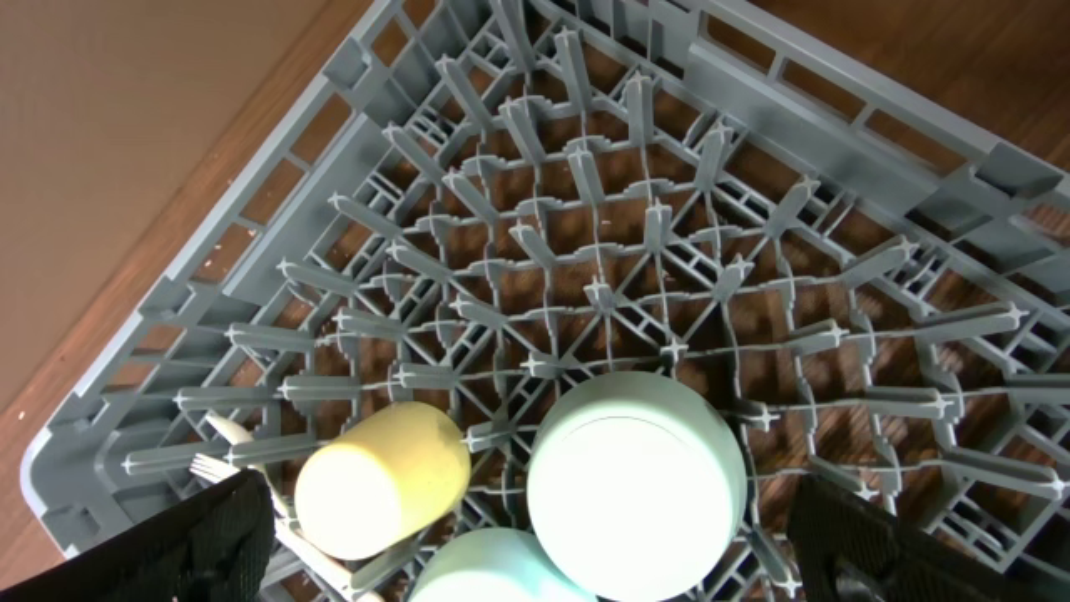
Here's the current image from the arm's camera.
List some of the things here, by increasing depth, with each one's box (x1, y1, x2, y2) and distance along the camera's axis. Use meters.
mint green cup: [527, 373, 747, 600]; 0.256 m
yellow cup: [294, 401, 471, 560]; 0.269 m
white plastic fork: [189, 453, 354, 600]; 0.349 m

